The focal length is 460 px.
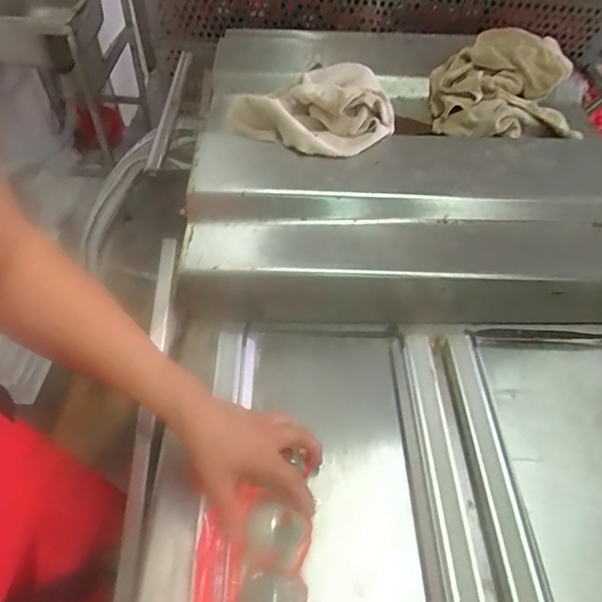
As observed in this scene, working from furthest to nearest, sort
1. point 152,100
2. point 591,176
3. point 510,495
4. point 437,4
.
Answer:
point 152,100 > point 437,4 > point 591,176 > point 510,495

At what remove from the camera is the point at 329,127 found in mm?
704

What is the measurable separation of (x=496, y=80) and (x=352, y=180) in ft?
1.04

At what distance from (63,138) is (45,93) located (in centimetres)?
21.2

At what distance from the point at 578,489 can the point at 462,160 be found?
0.43 m

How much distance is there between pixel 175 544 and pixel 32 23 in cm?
156.8

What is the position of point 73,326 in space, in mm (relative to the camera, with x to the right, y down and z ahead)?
(-182, 20, 369)

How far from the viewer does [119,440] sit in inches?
42.33

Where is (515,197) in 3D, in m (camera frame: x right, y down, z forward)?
(0.284, -0.138, 0.612)

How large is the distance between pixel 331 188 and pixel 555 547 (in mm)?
485

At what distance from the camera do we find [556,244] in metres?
0.58

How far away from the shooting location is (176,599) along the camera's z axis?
0.44 meters

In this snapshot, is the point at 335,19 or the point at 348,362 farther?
the point at 335,19

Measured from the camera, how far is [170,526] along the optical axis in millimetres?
477

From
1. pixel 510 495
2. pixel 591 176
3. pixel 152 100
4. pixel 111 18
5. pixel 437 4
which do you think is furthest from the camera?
pixel 152 100

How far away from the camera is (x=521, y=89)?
0.73m

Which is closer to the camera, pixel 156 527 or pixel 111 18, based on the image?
pixel 156 527

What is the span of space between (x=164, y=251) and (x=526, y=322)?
0.51m

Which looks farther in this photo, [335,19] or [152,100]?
[152,100]

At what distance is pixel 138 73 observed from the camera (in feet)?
6.48

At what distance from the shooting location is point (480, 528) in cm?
48.5

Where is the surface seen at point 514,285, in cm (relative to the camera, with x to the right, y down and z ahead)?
(26.6, -1.9, 57.4)

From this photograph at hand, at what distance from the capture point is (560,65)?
718 millimetres
